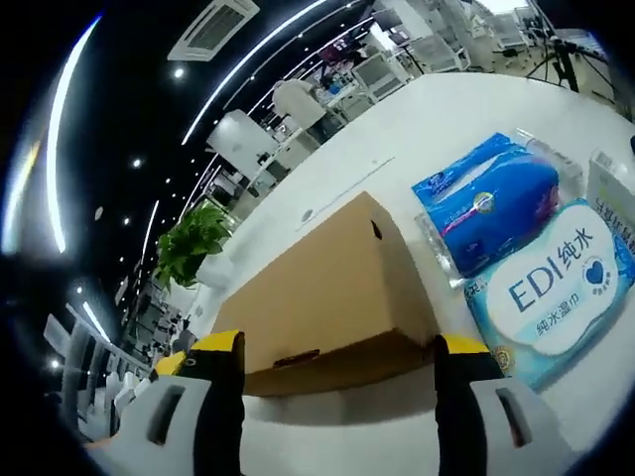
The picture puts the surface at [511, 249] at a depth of 133 mm.
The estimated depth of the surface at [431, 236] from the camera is 227 mm.
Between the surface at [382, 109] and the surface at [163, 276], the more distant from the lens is the surface at [382, 109].
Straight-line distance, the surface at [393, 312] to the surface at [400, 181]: 290 mm.
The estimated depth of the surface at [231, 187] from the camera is 5489 mm.
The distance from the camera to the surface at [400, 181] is 331 mm.
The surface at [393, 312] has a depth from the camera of 89 mm.
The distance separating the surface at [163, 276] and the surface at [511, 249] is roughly 919 mm.
